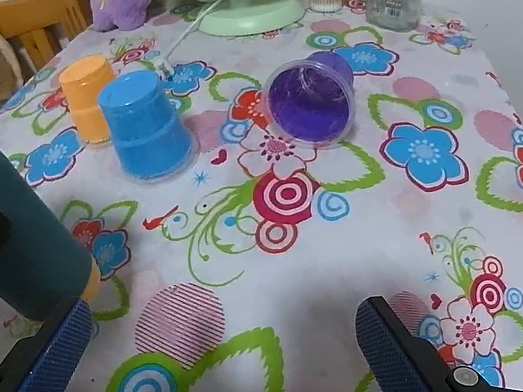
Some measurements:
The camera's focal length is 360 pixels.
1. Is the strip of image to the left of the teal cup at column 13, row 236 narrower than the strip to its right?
Yes.
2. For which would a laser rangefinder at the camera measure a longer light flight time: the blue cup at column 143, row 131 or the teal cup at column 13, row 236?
The blue cup.
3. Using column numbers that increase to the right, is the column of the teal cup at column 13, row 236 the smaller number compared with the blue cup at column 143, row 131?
Yes.
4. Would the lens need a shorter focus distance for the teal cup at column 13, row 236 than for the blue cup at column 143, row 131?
Yes.
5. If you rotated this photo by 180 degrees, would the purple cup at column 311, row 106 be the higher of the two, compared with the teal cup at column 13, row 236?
No.
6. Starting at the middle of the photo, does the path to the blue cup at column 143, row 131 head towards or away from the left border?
Towards.
